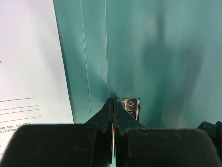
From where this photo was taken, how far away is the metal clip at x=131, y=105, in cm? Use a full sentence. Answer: The camera is separated from the metal clip at x=131, y=105 by 15.2 cm.
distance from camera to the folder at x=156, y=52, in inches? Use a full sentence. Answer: Along the camera's viewing axis, the folder at x=156, y=52 is 5.3 in out.
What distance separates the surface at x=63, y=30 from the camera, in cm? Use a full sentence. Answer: The range from the camera to the surface at x=63, y=30 is 10.8 cm.
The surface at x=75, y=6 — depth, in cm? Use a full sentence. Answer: Along the camera's viewing axis, the surface at x=75, y=6 is 10.3 cm out.
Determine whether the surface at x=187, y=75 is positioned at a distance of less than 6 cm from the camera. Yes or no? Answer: No.
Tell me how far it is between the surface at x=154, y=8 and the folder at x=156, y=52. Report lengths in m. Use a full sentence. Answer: The direct distance between the surface at x=154, y=8 and the folder at x=156, y=52 works out to 0.039 m.
